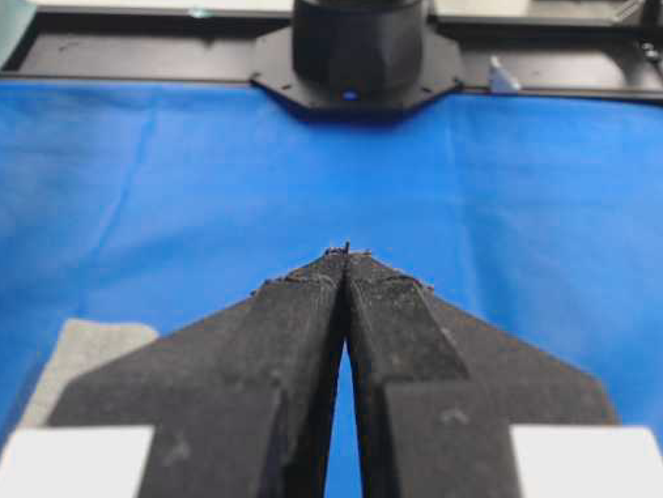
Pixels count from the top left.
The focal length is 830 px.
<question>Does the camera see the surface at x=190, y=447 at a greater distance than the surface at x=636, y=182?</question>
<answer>no</answer>
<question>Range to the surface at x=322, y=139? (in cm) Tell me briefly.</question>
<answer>71.9 cm.</answer>
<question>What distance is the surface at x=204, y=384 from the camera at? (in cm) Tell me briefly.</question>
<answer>The camera is 9.3 cm from the surface at x=204, y=384.</answer>
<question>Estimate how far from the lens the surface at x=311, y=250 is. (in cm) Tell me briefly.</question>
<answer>Its depth is about 59.3 cm.</answer>
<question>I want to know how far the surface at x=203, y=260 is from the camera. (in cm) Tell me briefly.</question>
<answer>58.2 cm.</answer>
